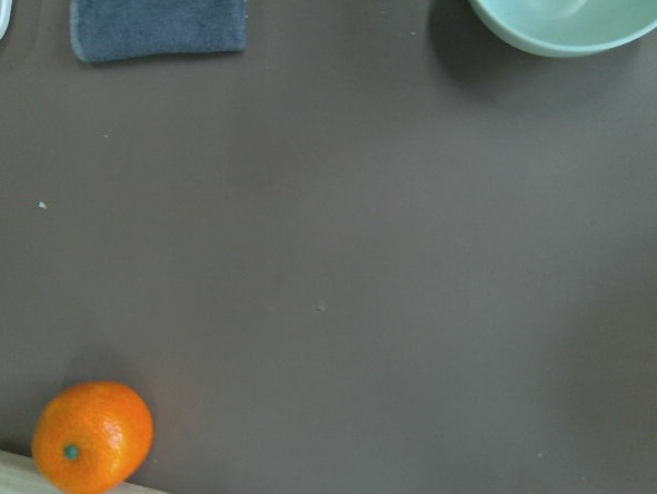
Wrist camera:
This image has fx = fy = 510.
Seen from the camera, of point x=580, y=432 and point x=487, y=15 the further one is point x=580, y=432.
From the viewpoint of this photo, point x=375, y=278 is 337 millimeters away.
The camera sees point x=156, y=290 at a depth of 356 millimeters.
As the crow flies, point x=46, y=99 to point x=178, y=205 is 125 millimeters.
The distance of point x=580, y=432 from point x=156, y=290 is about 292 millimeters.
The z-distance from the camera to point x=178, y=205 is 354 millimeters.
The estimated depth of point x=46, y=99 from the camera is 366 millimeters.
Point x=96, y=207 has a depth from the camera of 361 millimeters.
